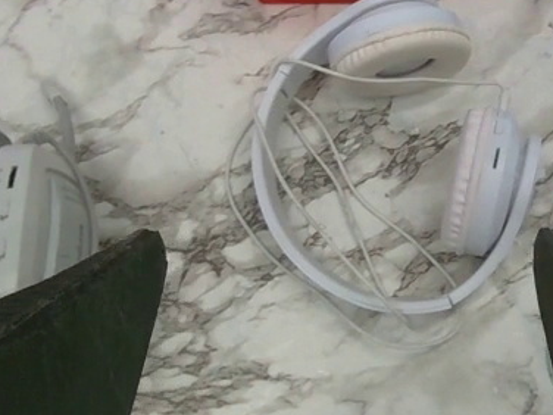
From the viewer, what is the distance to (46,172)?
37.5 centimetres

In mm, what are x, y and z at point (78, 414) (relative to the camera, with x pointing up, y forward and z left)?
(-34, 113, 32)

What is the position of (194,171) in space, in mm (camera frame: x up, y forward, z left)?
(25, 449, 54)

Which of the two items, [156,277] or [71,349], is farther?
[156,277]

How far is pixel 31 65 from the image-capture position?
1.623 ft

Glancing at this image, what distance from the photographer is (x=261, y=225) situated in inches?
16.94

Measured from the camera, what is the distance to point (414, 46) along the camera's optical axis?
371mm

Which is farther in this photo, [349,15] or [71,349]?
[349,15]

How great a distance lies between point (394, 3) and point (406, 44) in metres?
0.03

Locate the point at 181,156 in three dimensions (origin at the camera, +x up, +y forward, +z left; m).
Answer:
(0.036, 0.453, 0.063)

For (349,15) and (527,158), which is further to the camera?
(349,15)

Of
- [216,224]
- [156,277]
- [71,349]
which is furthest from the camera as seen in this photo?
[216,224]

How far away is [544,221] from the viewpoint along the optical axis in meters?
0.40

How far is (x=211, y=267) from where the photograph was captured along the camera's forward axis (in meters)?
0.43

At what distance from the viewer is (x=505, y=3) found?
0.45 meters

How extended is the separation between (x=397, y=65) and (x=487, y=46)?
9.1cm

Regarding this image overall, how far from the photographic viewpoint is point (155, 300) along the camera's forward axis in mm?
148

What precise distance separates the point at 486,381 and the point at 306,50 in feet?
0.77

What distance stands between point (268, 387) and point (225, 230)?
0.341 ft

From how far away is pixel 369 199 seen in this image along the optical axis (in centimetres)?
42.3

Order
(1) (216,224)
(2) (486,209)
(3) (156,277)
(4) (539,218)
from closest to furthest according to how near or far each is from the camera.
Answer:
(3) (156,277)
(2) (486,209)
(4) (539,218)
(1) (216,224)

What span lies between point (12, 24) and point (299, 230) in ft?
0.91

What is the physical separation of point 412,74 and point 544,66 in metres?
0.10
